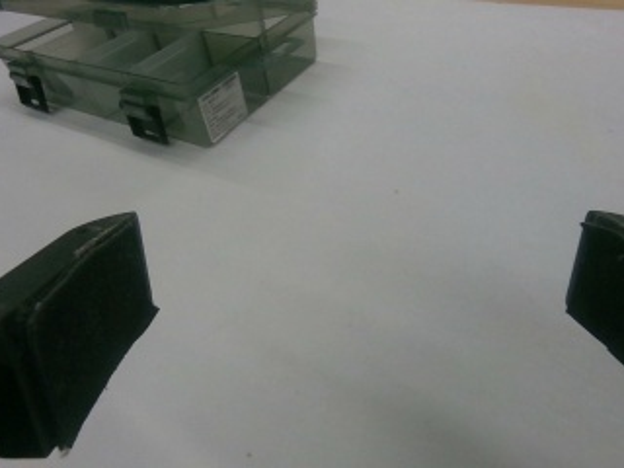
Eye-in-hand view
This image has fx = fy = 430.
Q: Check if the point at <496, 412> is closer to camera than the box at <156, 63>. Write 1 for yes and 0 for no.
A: 1
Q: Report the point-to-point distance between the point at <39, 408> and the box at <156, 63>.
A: 24.3 cm.
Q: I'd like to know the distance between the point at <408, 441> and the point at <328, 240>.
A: 8.9 cm.
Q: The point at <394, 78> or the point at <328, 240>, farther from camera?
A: The point at <394, 78>.
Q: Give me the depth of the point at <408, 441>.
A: 12.6 cm.
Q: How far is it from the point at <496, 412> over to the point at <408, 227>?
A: 8.5 cm.
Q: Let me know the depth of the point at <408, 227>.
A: 18.8 cm.
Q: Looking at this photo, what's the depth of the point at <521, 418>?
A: 12.5 cm.
